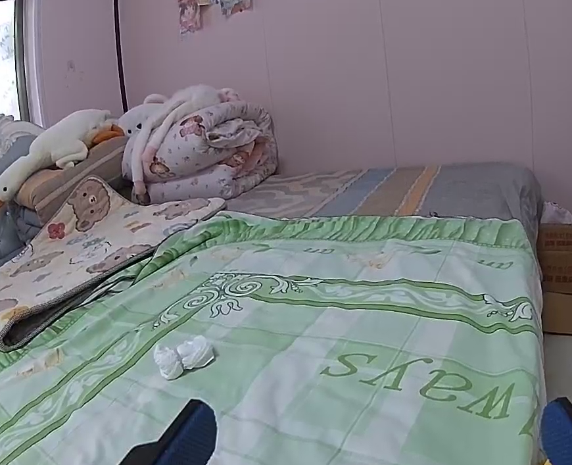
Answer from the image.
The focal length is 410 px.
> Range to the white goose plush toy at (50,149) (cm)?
168.1 centimeters
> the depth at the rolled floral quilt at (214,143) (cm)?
160.2 centimeters
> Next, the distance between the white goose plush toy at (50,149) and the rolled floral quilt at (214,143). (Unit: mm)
862 millimeters
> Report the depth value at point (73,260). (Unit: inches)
45.3 inches
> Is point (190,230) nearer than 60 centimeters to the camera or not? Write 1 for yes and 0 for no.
0
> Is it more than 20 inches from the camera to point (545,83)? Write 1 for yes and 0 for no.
1
